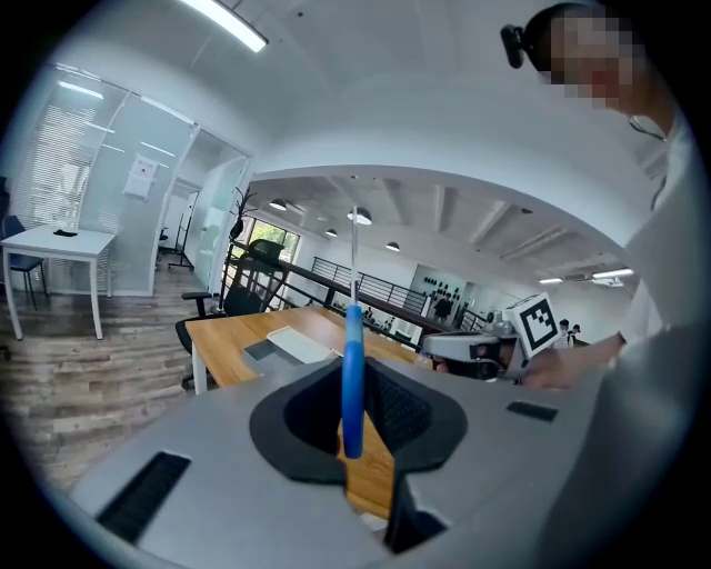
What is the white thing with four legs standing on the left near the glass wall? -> A white table
How far away from the viewer does the blue handle seen at (351, 389) sit, in centimeters? Answer in JSON. -> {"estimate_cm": 8}
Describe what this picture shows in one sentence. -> A fisheye view from a gripper holding a blue-handled tool with a thin metal shaft over a wooden table in a bright office, with a person on the right holding another device with a black-and-white marker.
How far away does the spot at (430, 246) sit from the point where this was shot, in centimeters? Answer in JSON. -> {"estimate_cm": 609}
Give the depth of the spot at (467, 302) relative to the camera. I need it in centimeters. Answer in JSON. -> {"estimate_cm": 591}
What's the length of the vector from the blue handle seen at (351, 389) to the spot at (430, 246), in centimeters? Answer in JSON. -> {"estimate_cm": 683}
